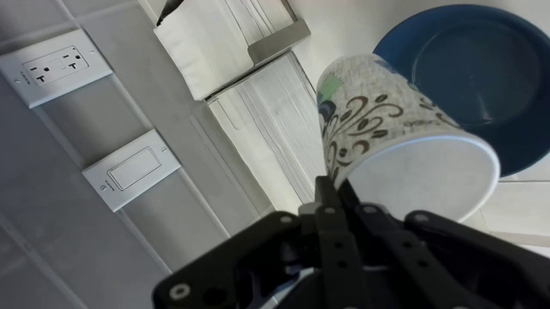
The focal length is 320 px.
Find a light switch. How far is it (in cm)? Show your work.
Pixel: (138, 165)
Endpoints: (97, 192), (165, 145)
Apparent size = √((165 - 97)² + (192 - 145)²) = 83 px
True size ≈ 11.5 cm
Depth = focal length · true size / apparent size = 320 · 11.5 / 83 = 44.3 cm
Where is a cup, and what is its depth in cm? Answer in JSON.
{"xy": [415, 164], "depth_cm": 19.0}
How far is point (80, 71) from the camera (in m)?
0.456
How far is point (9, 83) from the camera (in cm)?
41.6
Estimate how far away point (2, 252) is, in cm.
38.8
